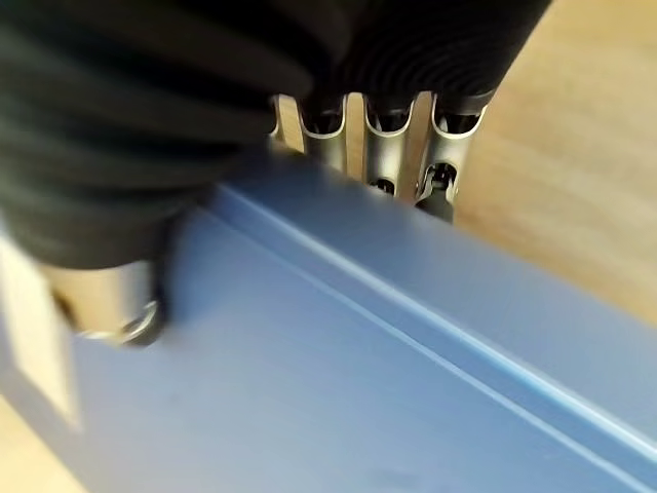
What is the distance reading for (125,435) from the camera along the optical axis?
165 millimetres

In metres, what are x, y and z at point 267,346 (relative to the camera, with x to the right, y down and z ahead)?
(-0.012, 0.024, 0.090)

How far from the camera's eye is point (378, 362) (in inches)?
2.89

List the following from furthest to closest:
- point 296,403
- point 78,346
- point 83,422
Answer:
point 83,422, point 78,346, point 296,403

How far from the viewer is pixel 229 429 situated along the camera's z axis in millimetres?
120

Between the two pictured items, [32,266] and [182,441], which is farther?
[182,441]

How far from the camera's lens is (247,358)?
0.10 meters

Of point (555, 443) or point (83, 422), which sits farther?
point (83, 422)

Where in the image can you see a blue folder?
[359, 380]

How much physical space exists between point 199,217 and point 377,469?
8.1 centimetres

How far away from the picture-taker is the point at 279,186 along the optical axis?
7.8 centimetres

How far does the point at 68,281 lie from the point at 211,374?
51 mm

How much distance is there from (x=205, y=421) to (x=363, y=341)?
8.6cm

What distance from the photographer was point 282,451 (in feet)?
0.35

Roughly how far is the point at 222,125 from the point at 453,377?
0.221ft

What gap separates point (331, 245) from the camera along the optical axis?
0.236ft

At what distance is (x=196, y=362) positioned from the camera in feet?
0.36

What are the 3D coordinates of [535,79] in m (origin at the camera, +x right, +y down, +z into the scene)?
(0.082, -0.067, 0.120)
